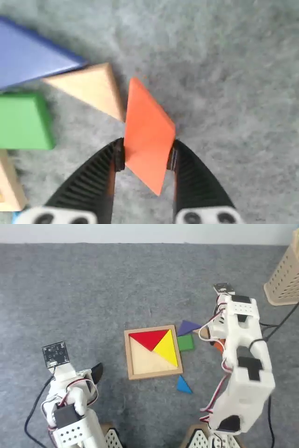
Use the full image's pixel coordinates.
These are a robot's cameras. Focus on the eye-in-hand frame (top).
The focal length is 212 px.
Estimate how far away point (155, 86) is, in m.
0.119
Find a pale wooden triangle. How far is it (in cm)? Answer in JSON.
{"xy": [91, 88], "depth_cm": 11.3}
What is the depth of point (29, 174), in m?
0.153
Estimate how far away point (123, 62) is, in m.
0.113
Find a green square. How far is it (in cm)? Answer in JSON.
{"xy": [23, 121], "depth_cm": 12.4}
